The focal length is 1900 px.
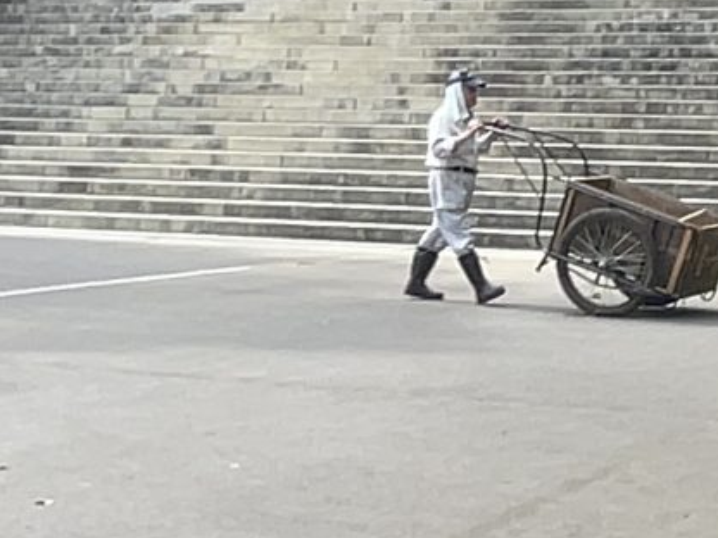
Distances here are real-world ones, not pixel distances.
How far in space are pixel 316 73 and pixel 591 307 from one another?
10.4m

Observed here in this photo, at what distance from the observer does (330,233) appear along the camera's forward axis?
17860mm

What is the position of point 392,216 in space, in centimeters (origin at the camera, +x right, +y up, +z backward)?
(32, 49, -1783)

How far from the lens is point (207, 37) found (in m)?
23.9

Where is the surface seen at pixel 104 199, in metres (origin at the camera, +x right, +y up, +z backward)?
(-2.60, 0.72, -19.62)

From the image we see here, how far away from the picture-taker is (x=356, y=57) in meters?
22.3

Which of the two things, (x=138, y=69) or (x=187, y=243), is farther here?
(x=138, y=69)

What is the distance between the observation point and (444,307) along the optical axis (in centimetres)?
1246

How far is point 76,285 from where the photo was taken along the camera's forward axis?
13608 millimetres

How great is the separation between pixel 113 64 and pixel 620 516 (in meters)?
18.0

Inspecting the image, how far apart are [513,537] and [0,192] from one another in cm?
1493

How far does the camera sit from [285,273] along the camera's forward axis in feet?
47.9

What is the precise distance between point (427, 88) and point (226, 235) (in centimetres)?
371

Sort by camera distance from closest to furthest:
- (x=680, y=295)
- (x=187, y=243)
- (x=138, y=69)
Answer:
(x=680, y=295) < (x=187, y=243) < (x=138, y=69)

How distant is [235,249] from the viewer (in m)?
16.8

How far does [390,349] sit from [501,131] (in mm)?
2502

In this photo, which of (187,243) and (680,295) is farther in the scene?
(187,243)

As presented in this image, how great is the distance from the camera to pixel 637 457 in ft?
24.3

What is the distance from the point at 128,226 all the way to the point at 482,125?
7.44 metres

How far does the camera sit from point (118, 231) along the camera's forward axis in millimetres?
18825

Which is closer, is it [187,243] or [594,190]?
[594,190]

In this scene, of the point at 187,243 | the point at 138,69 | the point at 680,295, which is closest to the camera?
the point at 680,295

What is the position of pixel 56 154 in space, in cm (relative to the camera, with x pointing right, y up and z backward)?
(-333, 127, -2106)
